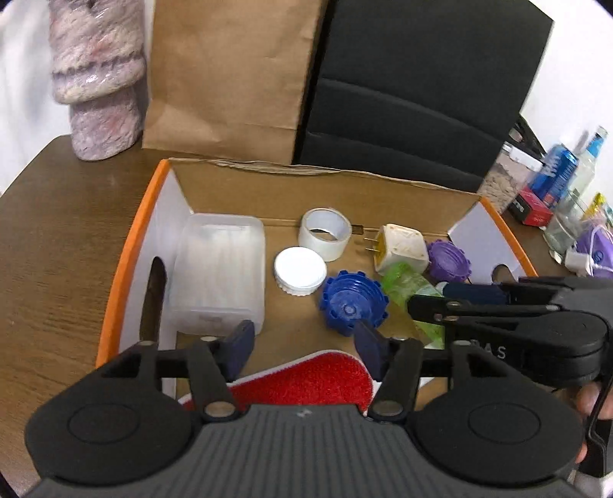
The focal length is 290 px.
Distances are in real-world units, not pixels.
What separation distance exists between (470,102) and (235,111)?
273 millimetres

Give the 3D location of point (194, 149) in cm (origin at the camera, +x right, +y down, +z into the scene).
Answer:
(-13.9, -13.3, 32.4)

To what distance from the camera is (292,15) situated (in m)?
0.220

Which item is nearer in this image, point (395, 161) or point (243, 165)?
point (243, 165)

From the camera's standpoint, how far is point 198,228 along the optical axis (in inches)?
7.81

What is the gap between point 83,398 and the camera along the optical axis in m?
0.050

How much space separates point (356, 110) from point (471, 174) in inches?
7.18

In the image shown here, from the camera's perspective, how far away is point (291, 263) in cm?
22.5

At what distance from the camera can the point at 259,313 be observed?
18.3 centimetres

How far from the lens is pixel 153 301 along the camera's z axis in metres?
0.155

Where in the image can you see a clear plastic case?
(218, 268)

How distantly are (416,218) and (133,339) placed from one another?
28.0 cm

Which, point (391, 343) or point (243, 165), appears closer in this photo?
point (391, 343)

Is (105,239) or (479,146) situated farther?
(479,146)

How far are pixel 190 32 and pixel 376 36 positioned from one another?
0.674 ft

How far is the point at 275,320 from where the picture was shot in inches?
8.24

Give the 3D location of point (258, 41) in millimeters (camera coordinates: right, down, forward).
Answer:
(-51, -229, 240)

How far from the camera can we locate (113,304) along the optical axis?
0.382 feet
